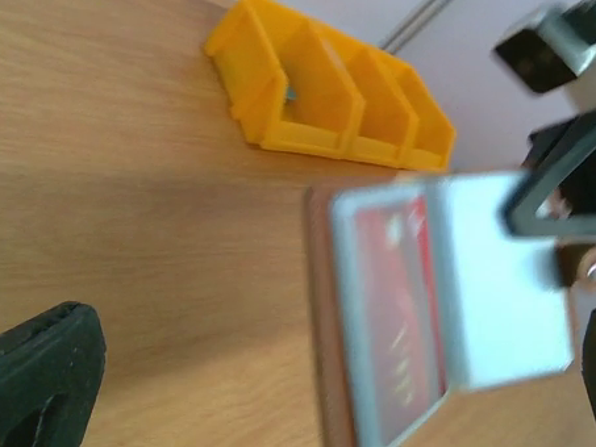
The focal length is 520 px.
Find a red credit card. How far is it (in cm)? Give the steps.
Location: (391, 233)
Edges: (388, 205), (413, 420)
Span in the image = √((413 − 388)² + (420 − 205)²) = 216 px
Real span ≈ 8.4 cm
Distance from the camera = focal length × real span ÷ span in the image = 520 × 8.4 ÷ 216 = 20.2 cm
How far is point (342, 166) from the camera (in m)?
0.62
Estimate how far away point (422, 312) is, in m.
0.21
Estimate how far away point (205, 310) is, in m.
0.35
